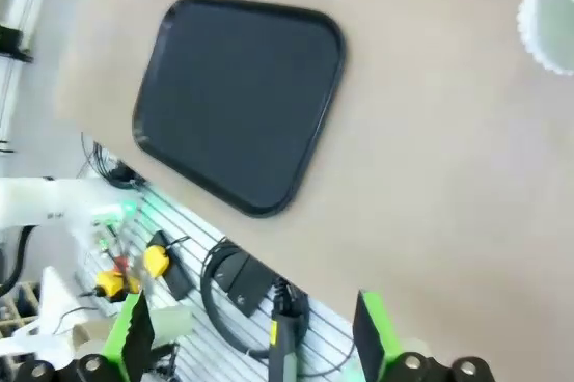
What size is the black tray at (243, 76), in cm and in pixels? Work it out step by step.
Actual size ≈ 26.2 cm
Edge pixels: (204, 188), (266, 4)
Size in pixels = √((266 − 204)² + (188 − 4)²) = 194 px
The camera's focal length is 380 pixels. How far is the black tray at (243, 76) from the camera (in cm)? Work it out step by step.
Depth = focal length × actual size / size in pixels = 380 × 26.2 / 194 = 51.3 cm
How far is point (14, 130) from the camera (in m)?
3.509
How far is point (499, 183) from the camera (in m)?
0.300
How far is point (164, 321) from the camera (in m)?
0.708
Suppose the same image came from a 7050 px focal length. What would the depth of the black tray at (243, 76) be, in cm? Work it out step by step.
Depth = focal length × actual size / size in pixels = 7050 × 26.2 / 194 = 952.1 cm
